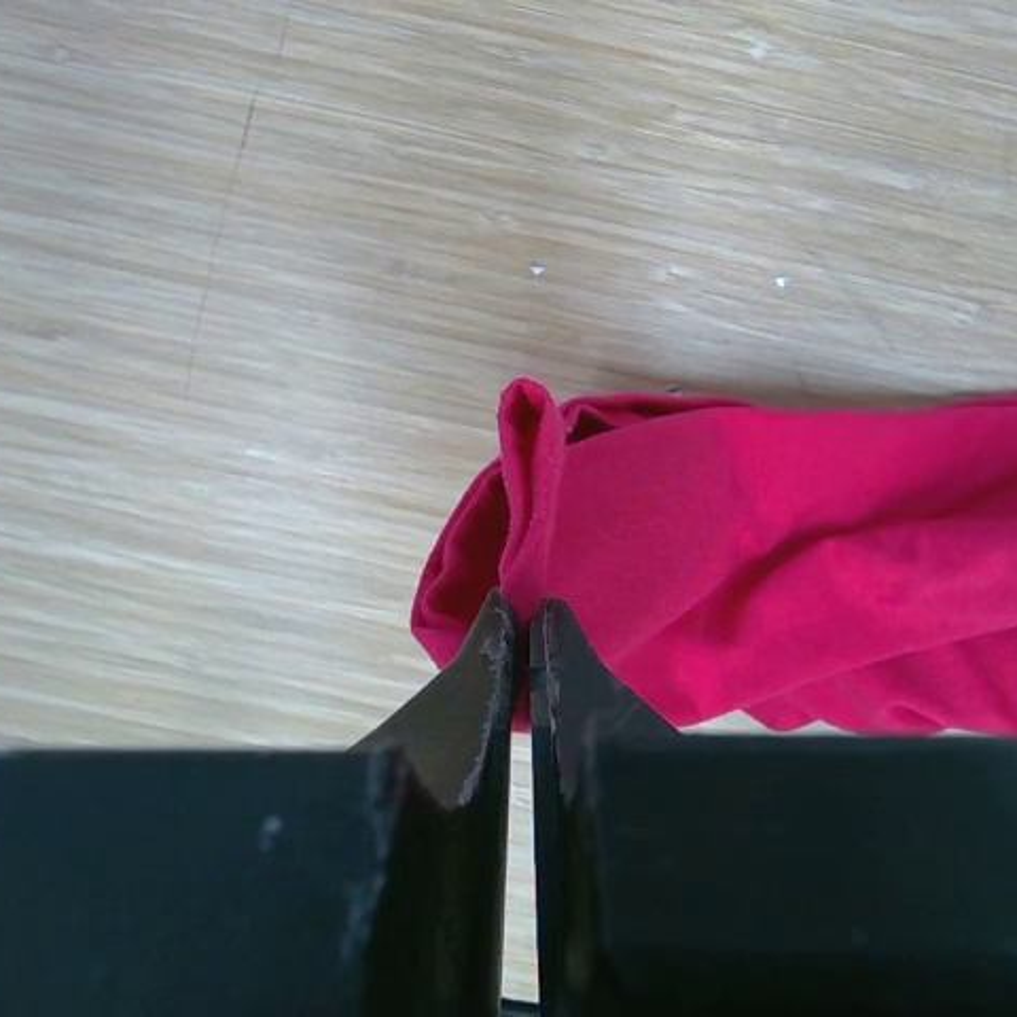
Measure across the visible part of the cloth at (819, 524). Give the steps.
Actual size ≈ 11.2 cm
Endpoints: (818, 720), (820, 412)
Size in pixels = √((820 − 818)² + (720 − 412)²) = 308 px
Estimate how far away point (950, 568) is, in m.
0.275
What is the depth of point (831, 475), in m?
0.277
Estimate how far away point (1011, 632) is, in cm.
29.6
